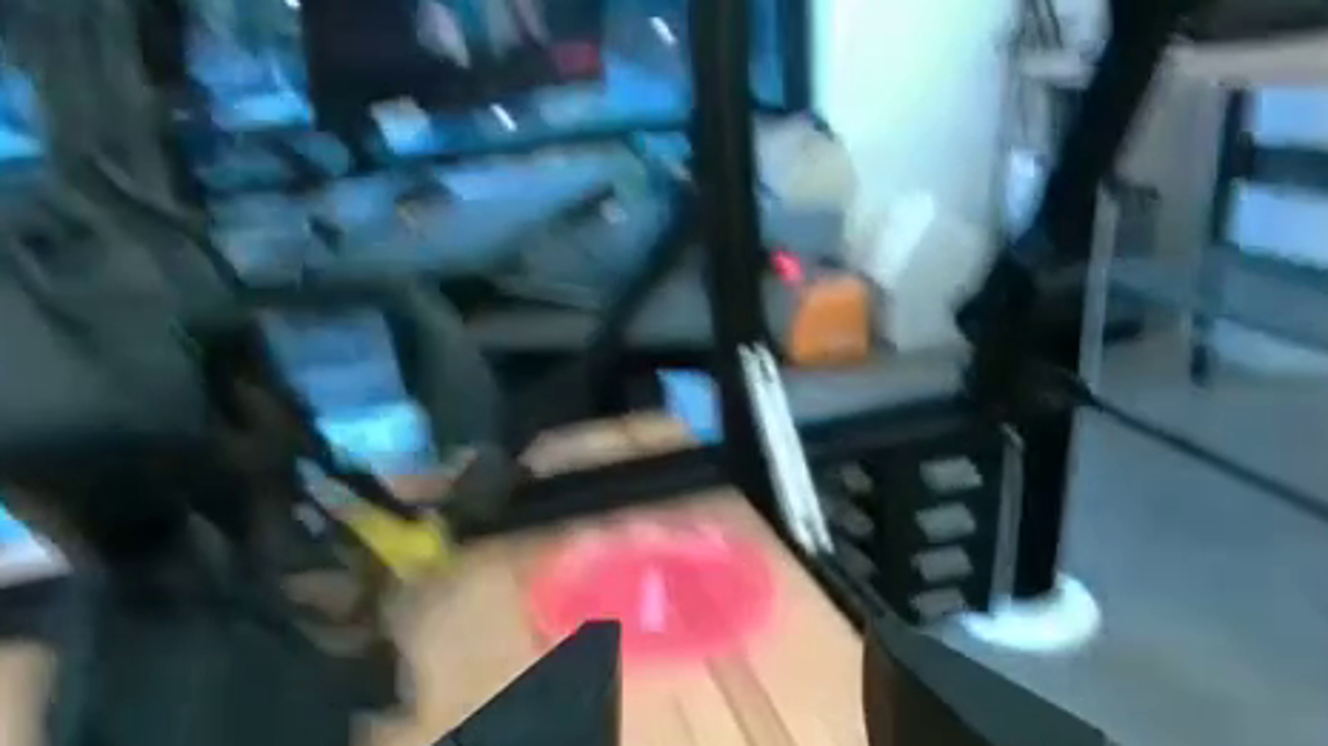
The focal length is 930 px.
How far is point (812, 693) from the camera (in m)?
0.51
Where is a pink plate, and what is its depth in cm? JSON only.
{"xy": [652, 581], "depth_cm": 62.2}
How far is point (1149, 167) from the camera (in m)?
2.93
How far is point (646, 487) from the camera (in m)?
0.73
